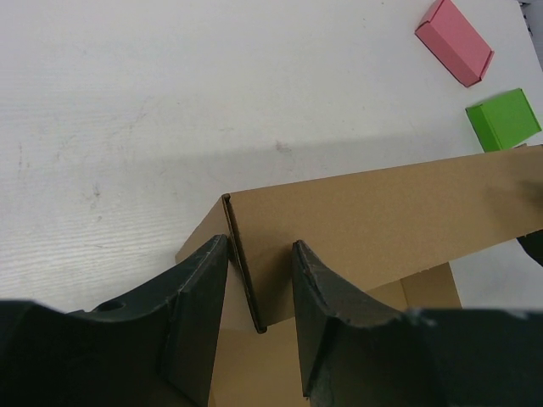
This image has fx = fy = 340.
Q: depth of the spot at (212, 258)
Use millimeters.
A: About 117 mm
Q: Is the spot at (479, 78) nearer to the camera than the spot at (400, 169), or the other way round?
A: The spot at (400, 169)
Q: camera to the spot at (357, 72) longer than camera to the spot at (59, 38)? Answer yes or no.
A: Yes
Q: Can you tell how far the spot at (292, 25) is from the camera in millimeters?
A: About 419 mm
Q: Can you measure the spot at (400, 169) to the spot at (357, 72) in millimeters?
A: About 301 mm
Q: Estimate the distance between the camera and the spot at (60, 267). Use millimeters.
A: About 269 mm
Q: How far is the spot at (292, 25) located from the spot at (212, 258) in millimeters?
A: About 394 mm
